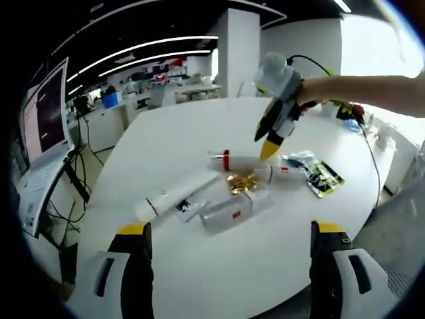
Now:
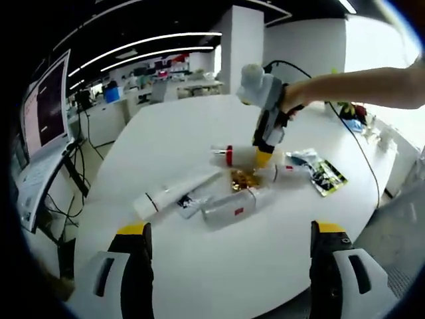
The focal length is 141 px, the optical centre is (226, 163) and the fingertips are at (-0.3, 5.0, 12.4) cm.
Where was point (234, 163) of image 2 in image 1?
[231, 168]
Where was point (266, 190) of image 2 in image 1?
[262, 193]
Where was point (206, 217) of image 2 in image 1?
[205, 222]
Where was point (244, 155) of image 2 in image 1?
[241, 160]
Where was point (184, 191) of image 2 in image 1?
[183, 195]
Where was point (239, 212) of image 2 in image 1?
[237, 216]
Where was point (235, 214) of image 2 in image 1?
[233, 218]
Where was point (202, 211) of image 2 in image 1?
[200, 215]
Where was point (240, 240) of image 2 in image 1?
[238, 243]
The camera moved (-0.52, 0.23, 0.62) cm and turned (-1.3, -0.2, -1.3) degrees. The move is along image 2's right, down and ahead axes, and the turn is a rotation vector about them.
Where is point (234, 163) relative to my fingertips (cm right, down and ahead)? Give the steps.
Same point in image 1: (231, 168)
Lens distortion: small
With the camera's turn undone = (231, 168) rotated by (1.3, 0.2, 1.3) degrees = (231, 165)
Shift in x = 231 − 234 = -3 px, too small to triangulate
Depth ≈ 30.5 cm
Right of the camera ≈ 1.9 cm
Down from the camera ≈ 0.1 cm
From the fingertips = (right, down, depth) − fingertips = (1.9, 0.1, 30.5) − (-0.3, 5.0, 12.4) = (2.2, -4.9, 18.1) cm
Between the fingers? no
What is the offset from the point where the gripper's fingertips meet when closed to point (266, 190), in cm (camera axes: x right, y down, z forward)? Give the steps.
Same point in image 1: (262, 193)
Lens distortion: small
With the camera's turn undone = (262, 193) rotated by (1.3, 0.2, 1.3) degrees = (262, 191)
Shift in x = 262 − 266 = -4 px, too small to triangulate
Depth ≈ 23.2 cm
Right of the camera ≈ 7.0 cm
Down from the camera ≈ 4.6 cm
From the fingertips = (right, down, depth) − fingertips = (7.0, 4.6, 23.2) − (-0.3, 5.0, 12.4) = (7.3, -0.4, 10.8) cm
Between the fingers? no
